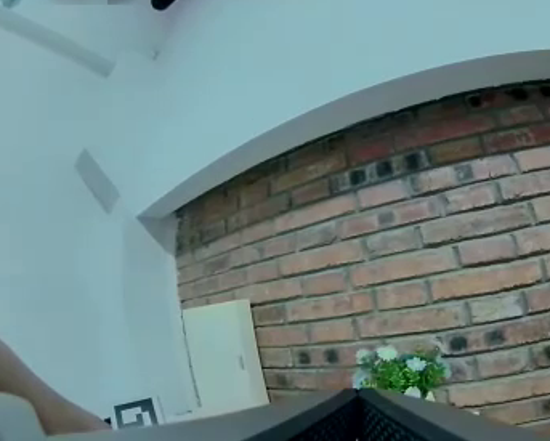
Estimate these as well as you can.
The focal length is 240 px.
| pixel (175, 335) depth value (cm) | 84.4 |
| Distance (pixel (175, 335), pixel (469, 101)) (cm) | 114.3 |
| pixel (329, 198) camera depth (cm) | 60.1 |
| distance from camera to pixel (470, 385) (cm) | 29.7 |
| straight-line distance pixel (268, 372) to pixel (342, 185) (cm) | 54.1 |
